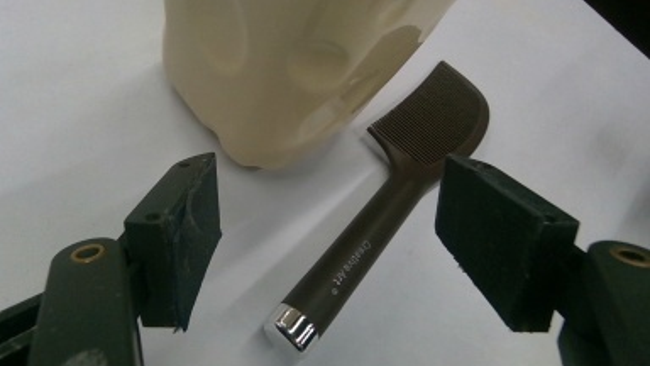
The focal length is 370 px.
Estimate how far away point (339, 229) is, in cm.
17.4
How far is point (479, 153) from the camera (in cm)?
23.1
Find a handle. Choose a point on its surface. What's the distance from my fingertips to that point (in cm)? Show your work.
Where the fingertips would meet: pixel (324, 181), depth: about 11.2 cm
Handle: pixel (305, 314), depth: about 13.0 cm
Ahead = object depth - fingertip depth = 13.0 - 11.2 = 1.8 cm
Right of the fingertips: about -0.5 cm
Down from the fingertips: about 4.7 cm
Total distance = sqrt(ahead^2 + right^2 + down^2) = sqrt(1.8^2 + (-0.5)^2 + 4.7^2) = 5.1 cm
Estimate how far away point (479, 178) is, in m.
0.09
